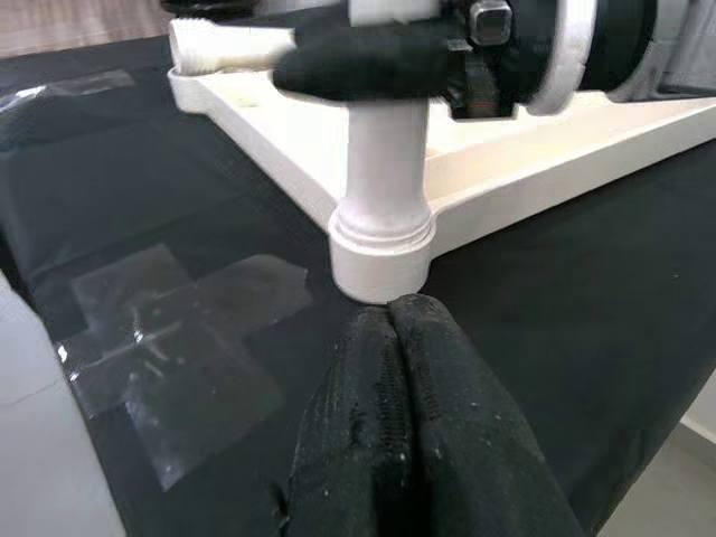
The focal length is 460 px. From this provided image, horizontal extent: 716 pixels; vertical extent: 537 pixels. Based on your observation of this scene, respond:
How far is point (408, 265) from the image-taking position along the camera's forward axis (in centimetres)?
20.2

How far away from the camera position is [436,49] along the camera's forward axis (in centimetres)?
13.3

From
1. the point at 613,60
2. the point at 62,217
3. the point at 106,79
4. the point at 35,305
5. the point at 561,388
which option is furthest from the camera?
the point at 106,79

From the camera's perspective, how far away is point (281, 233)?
0.259 metres

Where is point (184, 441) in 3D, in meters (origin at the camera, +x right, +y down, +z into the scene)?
(-0.063, 0.062, 0.161)

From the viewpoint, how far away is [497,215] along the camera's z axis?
0.802ft

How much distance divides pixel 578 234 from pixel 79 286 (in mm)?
268

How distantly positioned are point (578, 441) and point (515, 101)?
0.398ft

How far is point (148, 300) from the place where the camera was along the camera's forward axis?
0.219 m

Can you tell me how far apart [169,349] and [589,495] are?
0.554 ft

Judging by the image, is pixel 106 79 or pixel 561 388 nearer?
pixel 561 388

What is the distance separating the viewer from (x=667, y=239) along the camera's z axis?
0.843 ft

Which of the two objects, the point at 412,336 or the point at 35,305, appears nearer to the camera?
the point at 412,336

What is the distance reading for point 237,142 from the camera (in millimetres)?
344

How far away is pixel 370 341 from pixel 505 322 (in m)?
0.147

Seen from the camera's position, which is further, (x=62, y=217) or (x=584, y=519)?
(x=62, y=217)

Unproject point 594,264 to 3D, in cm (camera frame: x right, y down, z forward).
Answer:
(12.4, -0.1, 24.0)

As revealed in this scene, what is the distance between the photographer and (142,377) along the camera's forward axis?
183mm

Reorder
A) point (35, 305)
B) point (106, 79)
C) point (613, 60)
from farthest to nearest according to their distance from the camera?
1. point (106, 79)
2. point (35, 305)
3. point (613, 60)

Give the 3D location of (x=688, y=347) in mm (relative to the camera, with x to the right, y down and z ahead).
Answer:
(145, 36, 200)

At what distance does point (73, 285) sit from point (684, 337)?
0.293 m

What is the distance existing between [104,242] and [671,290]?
0.304 metres

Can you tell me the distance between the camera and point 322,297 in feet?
0.717
